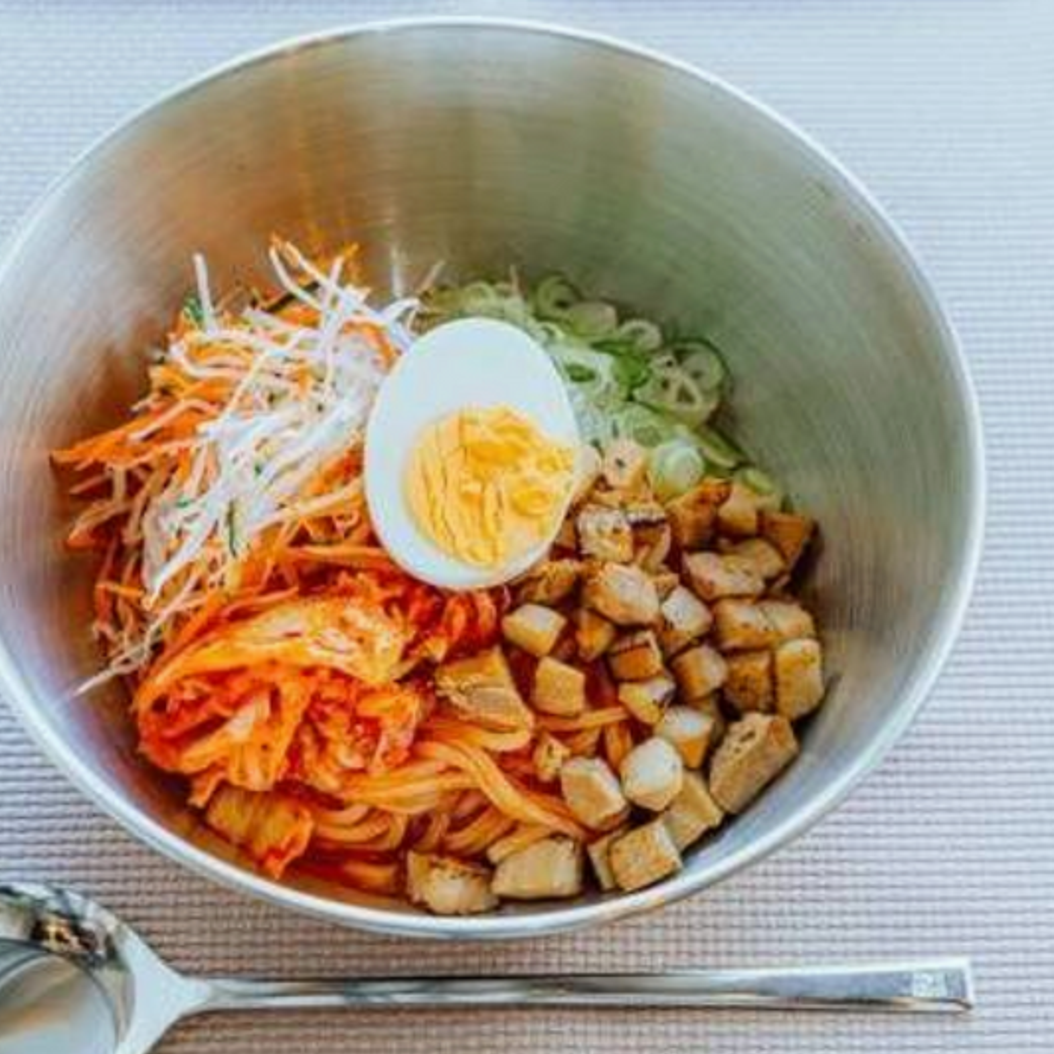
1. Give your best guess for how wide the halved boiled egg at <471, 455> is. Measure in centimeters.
~3.9 centimetres.
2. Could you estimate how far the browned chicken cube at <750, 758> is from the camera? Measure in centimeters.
~43.1 centimetres.
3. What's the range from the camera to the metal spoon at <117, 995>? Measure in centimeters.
~42.4 centimetres.
